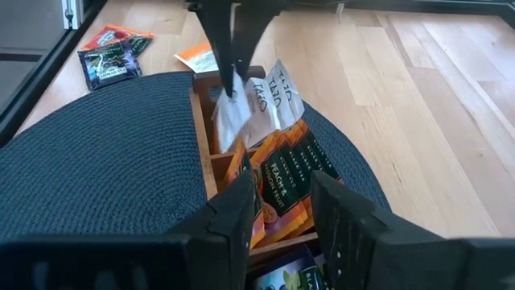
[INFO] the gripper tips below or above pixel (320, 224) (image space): Above
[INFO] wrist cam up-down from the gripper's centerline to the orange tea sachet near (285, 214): Down: 5.0 cm
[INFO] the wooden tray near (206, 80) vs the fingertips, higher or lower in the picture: Higher
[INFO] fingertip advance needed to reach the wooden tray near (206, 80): 15.4 cm
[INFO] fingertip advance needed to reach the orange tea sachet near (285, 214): 5.3 cm
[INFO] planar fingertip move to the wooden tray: Left: 6.0 cm, up: 2.7 cm
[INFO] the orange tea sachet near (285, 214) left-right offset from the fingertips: Right: 0.7 cm
